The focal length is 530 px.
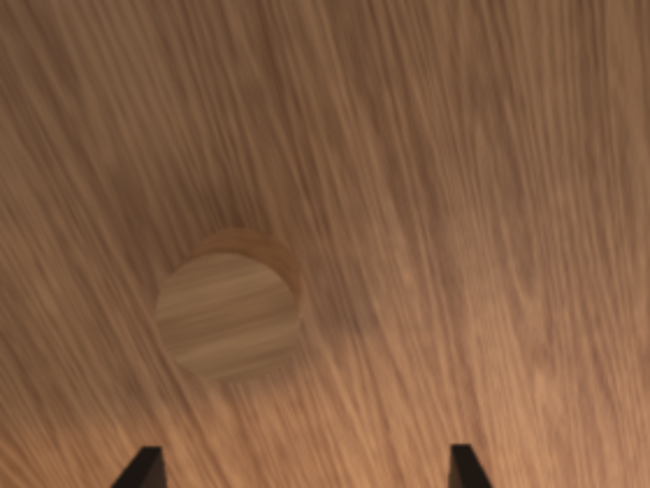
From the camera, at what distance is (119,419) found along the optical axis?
0.203 metres

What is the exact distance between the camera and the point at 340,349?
19.3 centimetres

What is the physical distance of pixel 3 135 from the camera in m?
0.177

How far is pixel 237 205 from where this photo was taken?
18.1 centimetres

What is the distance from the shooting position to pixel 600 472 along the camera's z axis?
20.6 centimetres

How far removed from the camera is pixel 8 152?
178mm

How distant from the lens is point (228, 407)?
0.201 m

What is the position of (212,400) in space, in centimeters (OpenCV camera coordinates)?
(-4.1, 6.0, 20.0)

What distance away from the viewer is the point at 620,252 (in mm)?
181

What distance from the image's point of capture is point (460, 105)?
6.69 inches
